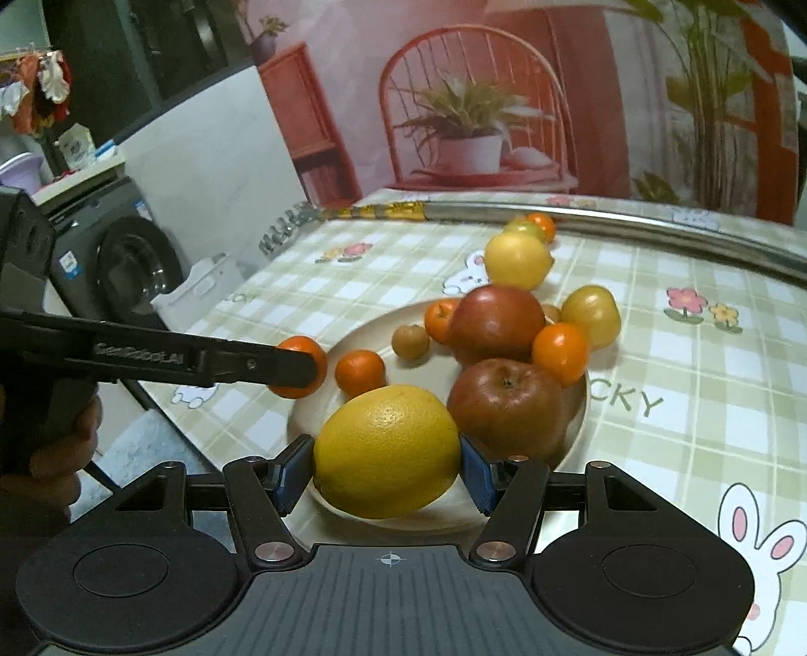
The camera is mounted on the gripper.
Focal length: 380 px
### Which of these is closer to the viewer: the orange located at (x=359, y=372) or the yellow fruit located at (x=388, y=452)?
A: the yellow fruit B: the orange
A: the yellow fruit

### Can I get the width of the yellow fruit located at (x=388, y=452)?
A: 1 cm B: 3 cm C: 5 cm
C: 5 cm

